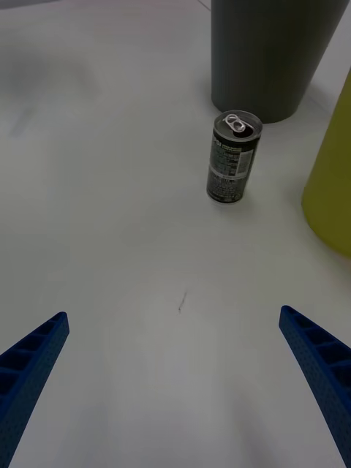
Which is nearest the camera out of the can at (234, 140) and the gray bin at (267, 61)? -> The can.
Estimate the can at (234, 140)'s real width, not how big it looks in the image. Answer in mm. Roughly is fine. -> Around 49 mm.
